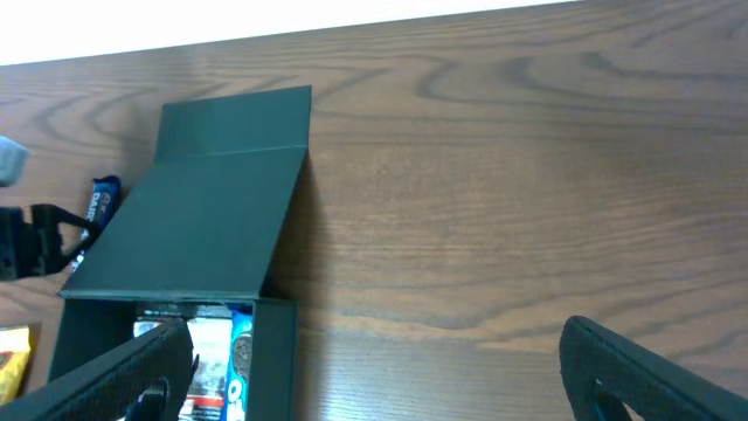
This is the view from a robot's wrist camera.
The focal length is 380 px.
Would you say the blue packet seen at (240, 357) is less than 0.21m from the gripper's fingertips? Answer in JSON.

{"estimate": false}

